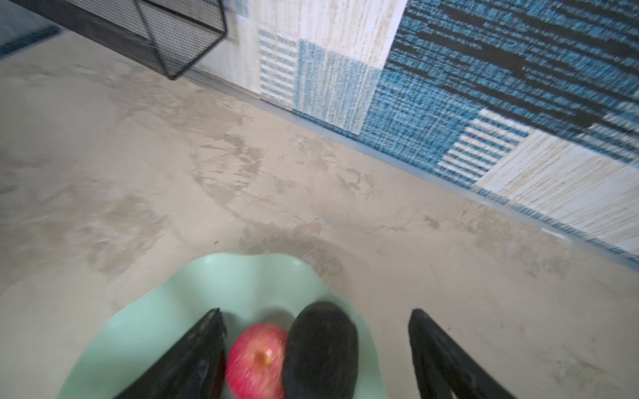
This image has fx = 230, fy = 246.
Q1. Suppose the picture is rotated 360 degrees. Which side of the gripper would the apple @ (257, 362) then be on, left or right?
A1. left

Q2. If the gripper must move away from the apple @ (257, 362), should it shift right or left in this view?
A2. right

